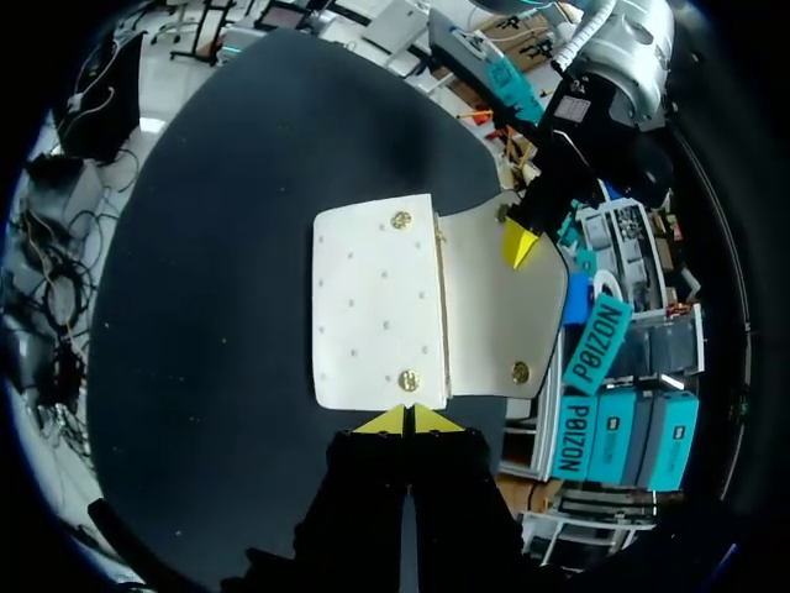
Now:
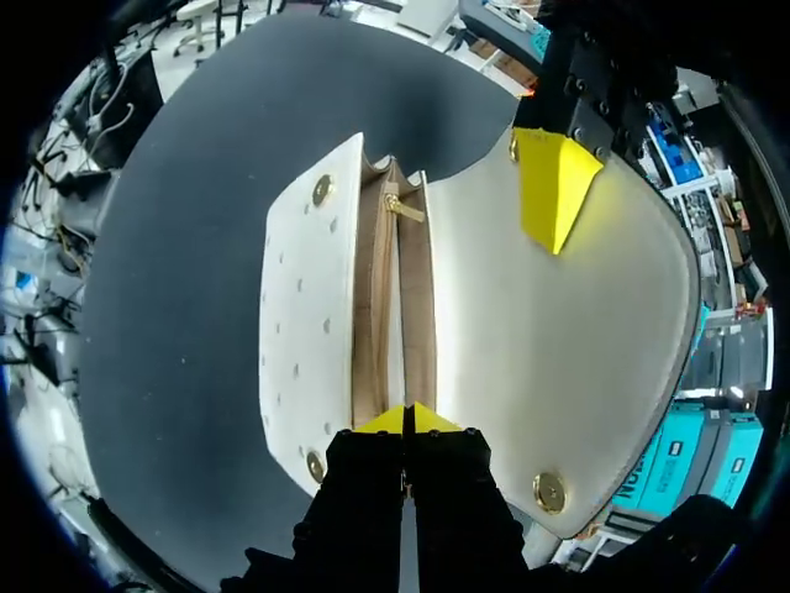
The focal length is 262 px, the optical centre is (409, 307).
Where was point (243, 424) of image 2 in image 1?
[279, 395]
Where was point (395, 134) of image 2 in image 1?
[391, 161]
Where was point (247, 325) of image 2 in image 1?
[285, 309]
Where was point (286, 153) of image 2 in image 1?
[310, 170]
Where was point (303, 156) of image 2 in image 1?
[323, 174]
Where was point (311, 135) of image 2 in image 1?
[328, 156]
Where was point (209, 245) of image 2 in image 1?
[249, 239]
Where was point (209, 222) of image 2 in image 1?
[248, 220]
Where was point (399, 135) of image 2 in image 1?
[393, 162]
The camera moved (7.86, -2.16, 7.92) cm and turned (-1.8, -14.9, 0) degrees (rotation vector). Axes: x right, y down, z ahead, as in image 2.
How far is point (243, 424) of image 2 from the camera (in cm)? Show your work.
In image 1: (279, 395)
Lens distortion: too large to triangulate
Depth by eye ≈ 18.0 cm
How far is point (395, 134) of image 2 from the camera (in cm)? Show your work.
In image 1: (391, 161)
Lens distortion: too large to triangulate
Depth by eye ≈ 27.4 cm
